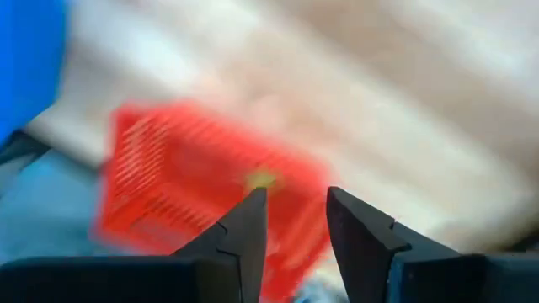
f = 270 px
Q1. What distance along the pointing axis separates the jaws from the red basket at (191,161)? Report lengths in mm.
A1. 115 millimetres.

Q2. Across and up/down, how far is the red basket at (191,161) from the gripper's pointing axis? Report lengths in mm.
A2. 80 millimetres to the left / 32 millimetres down.

